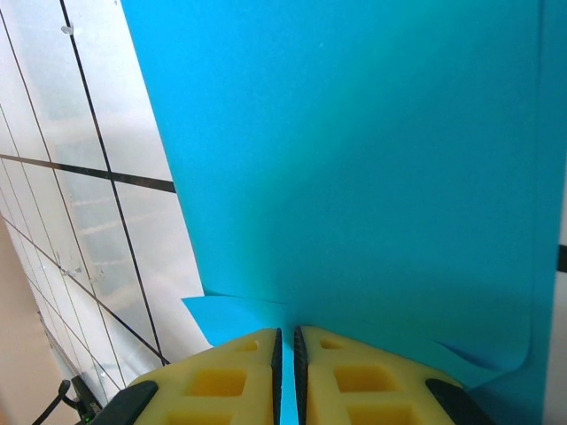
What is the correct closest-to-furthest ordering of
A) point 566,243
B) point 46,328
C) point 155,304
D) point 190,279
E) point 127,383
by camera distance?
point 566,243 → point 190,279 → point 155,304 → point 127,383 → point 46,328

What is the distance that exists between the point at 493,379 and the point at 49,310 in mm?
582

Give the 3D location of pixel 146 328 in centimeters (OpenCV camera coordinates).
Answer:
(-7.5, 6.1, 19.0)

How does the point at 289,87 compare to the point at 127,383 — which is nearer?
the point at 289,87

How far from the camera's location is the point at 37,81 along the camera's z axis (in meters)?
0.187

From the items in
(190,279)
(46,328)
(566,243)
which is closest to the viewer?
(566,243)

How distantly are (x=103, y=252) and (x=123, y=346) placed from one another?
81mm

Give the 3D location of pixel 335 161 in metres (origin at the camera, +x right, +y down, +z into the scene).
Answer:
(0.010, -0.011, 0.068)

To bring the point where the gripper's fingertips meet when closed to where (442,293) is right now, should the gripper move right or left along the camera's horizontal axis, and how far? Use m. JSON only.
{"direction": "right", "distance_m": 0.026}

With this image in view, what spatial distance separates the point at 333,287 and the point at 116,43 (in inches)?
4.09

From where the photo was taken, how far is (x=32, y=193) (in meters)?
0.300

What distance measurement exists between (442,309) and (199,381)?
48mm

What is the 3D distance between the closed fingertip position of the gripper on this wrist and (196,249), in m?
0.045

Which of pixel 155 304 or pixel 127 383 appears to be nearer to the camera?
pixel 155 304

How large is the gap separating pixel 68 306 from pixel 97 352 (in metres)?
0.067

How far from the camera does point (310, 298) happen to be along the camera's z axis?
0.085 meters

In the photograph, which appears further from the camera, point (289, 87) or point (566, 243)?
point (289, 87)

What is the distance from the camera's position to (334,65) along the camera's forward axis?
6.2 centimetres

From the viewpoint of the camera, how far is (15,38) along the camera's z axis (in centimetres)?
18.9

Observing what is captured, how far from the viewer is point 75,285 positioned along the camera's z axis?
29.5 centimetres

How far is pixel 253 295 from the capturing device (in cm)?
10.0

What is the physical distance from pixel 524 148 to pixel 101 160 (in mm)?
160

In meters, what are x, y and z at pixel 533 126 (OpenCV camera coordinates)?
(0.033, -0.012, 0.046)

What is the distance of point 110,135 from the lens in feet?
0.463

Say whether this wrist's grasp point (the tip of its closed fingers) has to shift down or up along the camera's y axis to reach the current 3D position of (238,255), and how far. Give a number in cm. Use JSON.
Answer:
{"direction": "up", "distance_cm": 2.3}

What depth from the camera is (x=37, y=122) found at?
0.214 meters

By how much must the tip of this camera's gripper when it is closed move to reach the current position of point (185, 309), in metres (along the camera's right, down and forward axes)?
(-0.042, 0.004, 0.051)
